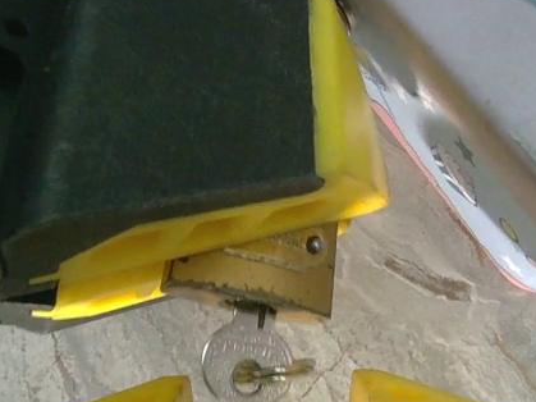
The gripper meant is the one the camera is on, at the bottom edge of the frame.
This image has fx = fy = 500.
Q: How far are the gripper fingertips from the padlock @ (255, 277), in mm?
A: 26 millimetres
